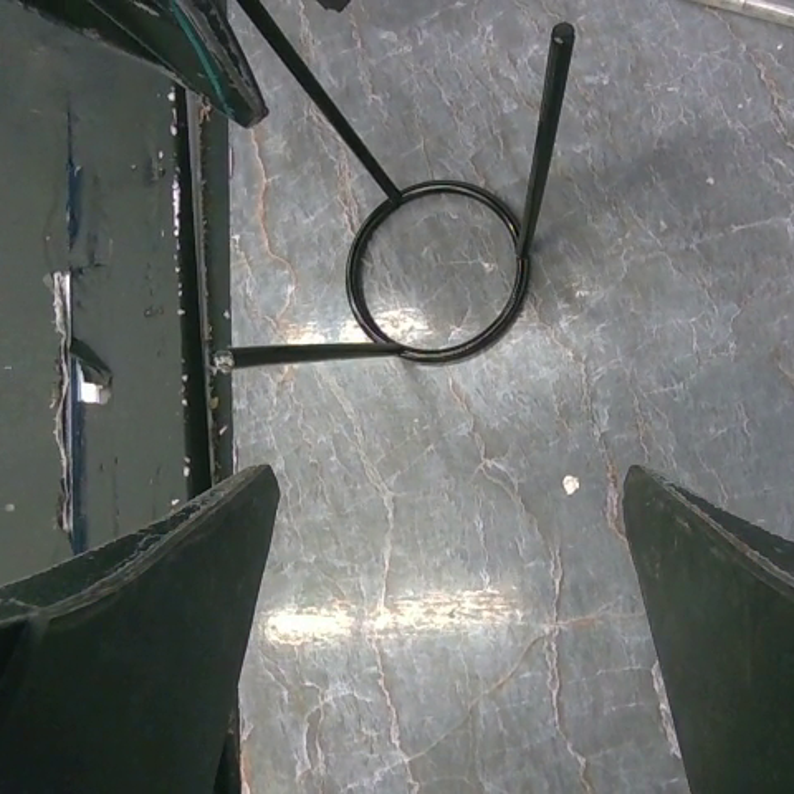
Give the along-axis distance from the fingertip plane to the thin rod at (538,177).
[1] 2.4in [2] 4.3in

2

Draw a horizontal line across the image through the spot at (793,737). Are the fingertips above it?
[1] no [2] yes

2

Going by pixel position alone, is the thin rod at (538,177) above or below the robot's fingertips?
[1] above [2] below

1

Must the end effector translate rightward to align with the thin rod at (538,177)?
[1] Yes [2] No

1

